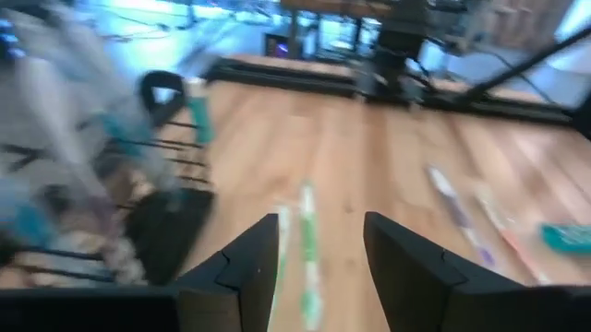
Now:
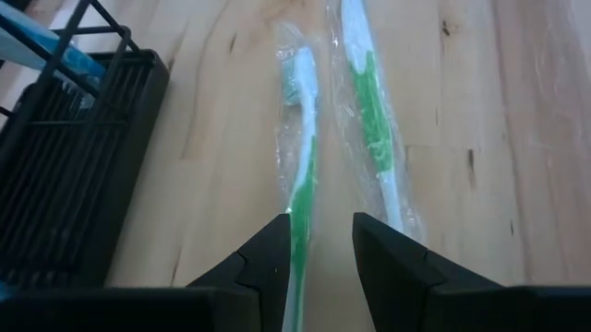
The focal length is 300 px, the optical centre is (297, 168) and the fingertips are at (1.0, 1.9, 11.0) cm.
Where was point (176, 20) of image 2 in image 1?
[223, 176]
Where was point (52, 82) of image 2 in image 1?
[155, 194]
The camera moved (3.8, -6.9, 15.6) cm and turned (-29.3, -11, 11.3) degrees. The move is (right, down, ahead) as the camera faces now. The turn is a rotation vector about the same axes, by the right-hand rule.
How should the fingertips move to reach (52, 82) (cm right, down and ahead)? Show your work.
Match in image 1: (155, 194)
Lens distortion: small
Corrected for the turn = (155, 194) rotated by (29.3, 11, -11.3) degrees = (206, 60)
Parallax in x = 206 - 52 = 154 px
Pixels from centre = 206 - 297 = -91 px
Depth = (focal length * move right - pixels from centre * move ahead) / parallax = (300 * 3.8 - (-91) * 15.6) / 154 = (1140 - (-1419.6)) / 154 = 2559.6 / 154 = 16.6 cm
Right of the camera ~ -13.8 cm
Down from the camera ~ -4.9 cm
From the fingertips = (right, down, depth) - fingertips = (-13.8, -4.9, 16.6) - (1.0, 1.9, 11.0) = (-14.8, -6.8, 5.6) cm
Between the fingers? no
